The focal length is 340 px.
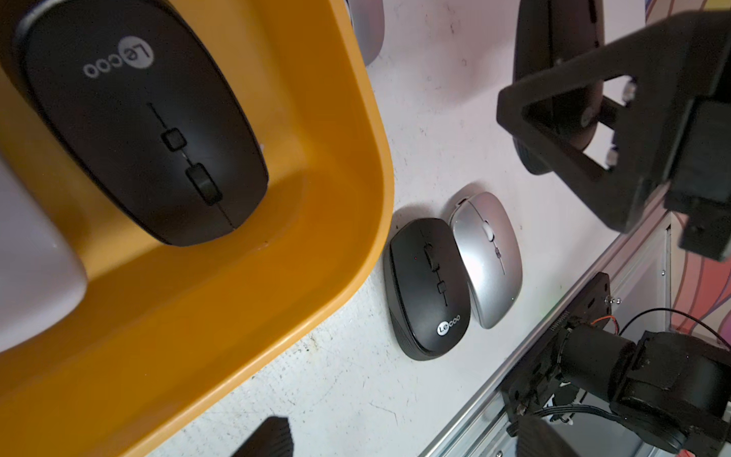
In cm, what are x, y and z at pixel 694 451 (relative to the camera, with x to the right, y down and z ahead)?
(26.3, 16.7, 23.8)

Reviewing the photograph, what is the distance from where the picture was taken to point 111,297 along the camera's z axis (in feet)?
0.51

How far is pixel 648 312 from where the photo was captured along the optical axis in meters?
0.48

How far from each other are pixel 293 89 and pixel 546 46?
0.12m

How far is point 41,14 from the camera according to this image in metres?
0.12

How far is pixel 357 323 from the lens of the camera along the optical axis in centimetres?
22.3

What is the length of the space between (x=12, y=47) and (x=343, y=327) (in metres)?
0.17

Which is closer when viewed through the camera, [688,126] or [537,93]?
[688,126]

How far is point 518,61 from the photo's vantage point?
16.6 centimetres

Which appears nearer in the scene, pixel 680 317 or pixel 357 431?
pixel 357 431

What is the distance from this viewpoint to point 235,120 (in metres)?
0.15

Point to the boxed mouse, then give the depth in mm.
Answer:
(139, 114), 128 mm

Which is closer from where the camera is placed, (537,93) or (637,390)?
(537,93)

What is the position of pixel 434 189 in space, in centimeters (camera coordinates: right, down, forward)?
(4.9, -2.5, 23.7)

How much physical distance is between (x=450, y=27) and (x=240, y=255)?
0.609 feet

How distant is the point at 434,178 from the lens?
236 mm

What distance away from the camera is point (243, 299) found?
15.5 cm

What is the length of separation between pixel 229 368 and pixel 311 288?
0.132 ft
